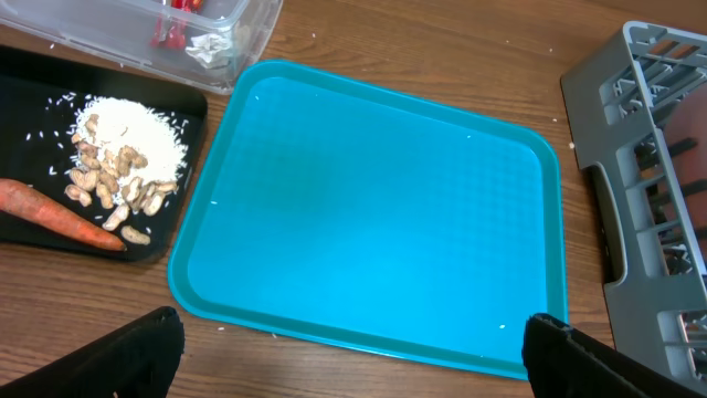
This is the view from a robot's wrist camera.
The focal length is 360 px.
the orange carrot approach-axis distance ahead of gripper:
19.8 cm
the orange carrot lateral position vs fingertips:
left 27.9 cm
